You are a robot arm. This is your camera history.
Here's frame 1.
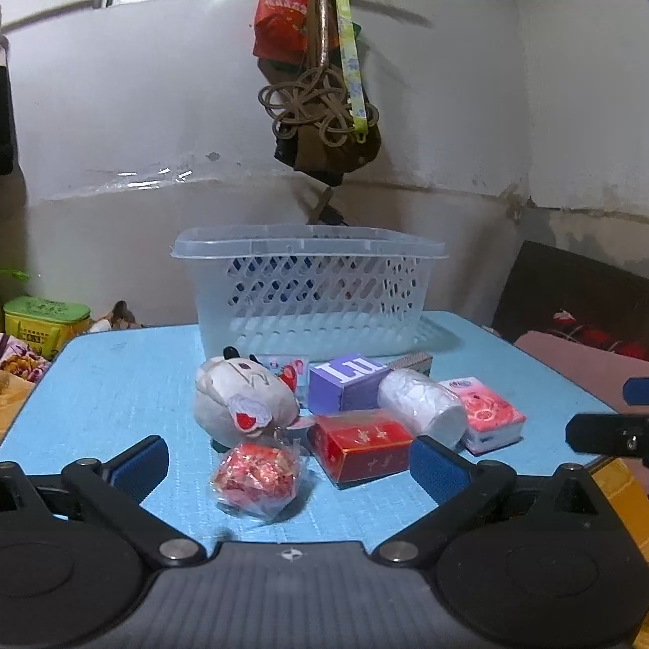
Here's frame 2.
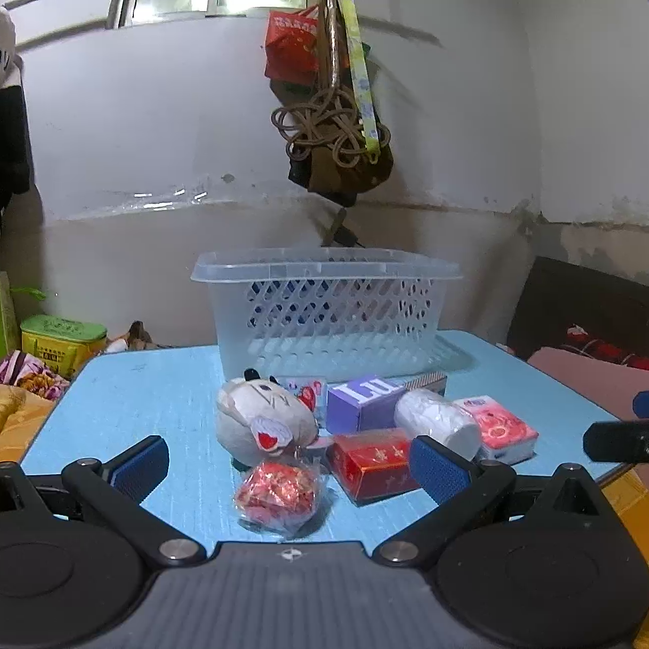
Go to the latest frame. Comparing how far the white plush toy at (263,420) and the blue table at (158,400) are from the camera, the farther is the blue table.
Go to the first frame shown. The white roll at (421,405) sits 23.8 cm from the camera.
